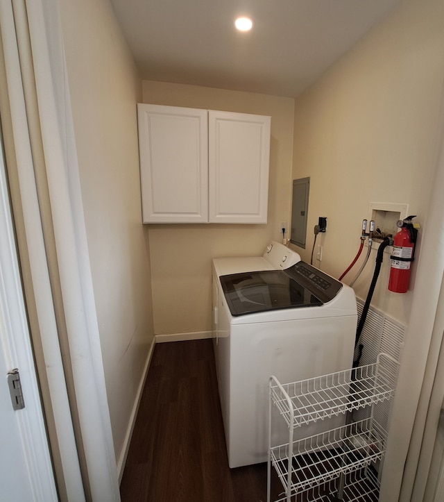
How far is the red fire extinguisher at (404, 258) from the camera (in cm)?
114.0
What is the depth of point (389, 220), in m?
1.351
